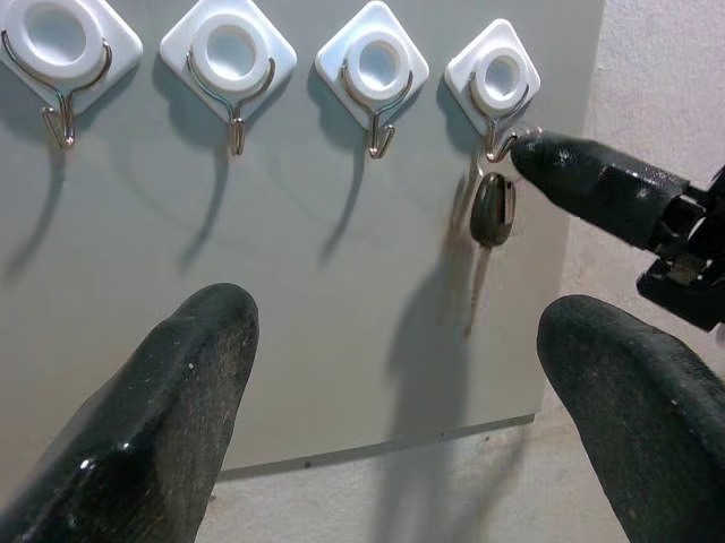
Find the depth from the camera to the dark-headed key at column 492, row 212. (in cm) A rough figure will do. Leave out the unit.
23
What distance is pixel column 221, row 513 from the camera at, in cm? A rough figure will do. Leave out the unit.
24
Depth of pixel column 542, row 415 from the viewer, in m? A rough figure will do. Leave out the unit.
0.30
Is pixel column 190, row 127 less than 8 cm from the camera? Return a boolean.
False
